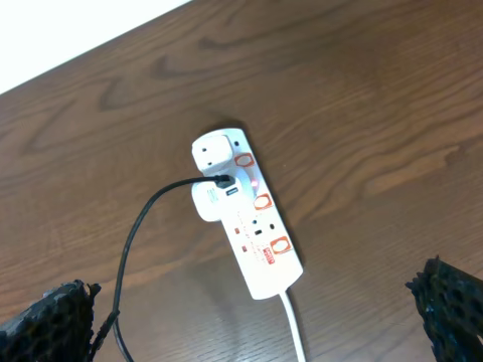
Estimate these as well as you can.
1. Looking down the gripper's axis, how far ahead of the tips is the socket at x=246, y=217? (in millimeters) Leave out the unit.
259
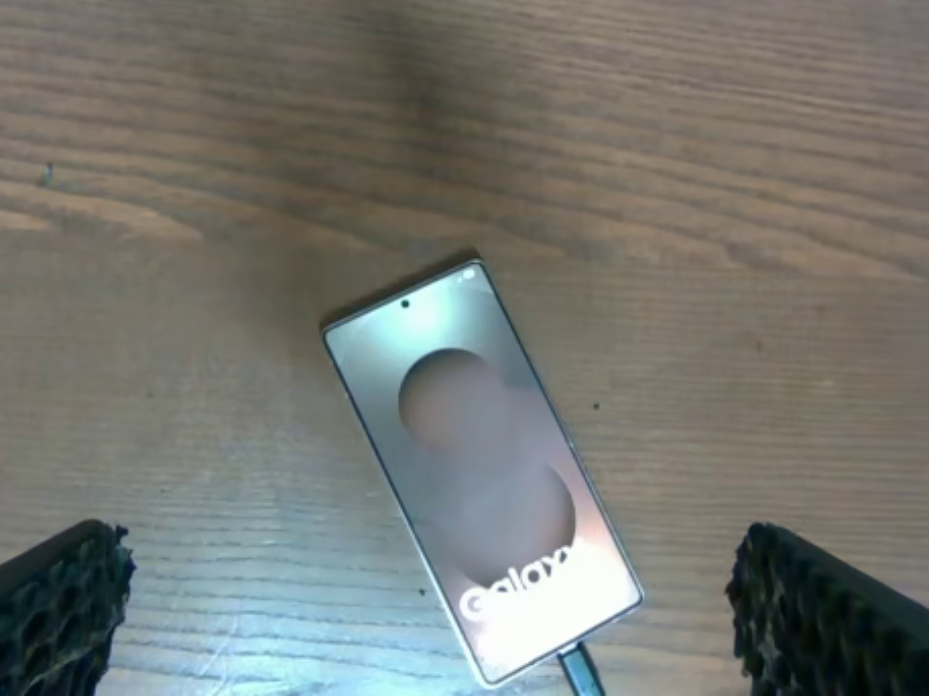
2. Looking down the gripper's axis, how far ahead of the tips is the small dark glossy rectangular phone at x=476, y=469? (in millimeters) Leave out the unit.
150
